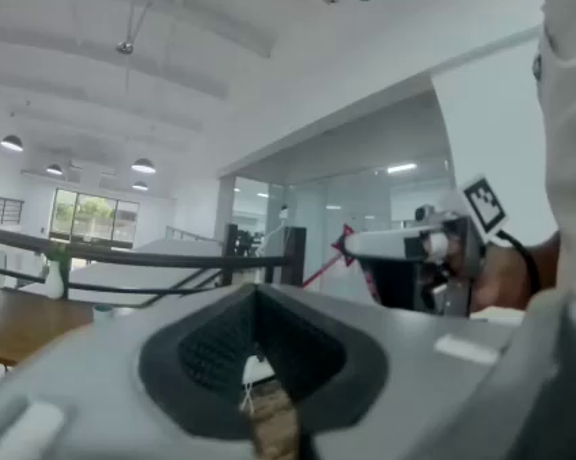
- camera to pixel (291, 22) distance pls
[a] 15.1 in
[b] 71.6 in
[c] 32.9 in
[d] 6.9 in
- b
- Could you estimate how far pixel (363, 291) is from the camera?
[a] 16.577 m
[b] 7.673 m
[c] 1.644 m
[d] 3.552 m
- d
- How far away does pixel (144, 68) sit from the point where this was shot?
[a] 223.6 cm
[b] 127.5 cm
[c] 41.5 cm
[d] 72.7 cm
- a
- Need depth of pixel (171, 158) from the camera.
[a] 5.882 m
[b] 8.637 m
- a
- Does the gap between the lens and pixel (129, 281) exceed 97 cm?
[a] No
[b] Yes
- b
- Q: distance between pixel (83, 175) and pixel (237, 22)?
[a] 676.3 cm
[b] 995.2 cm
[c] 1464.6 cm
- a
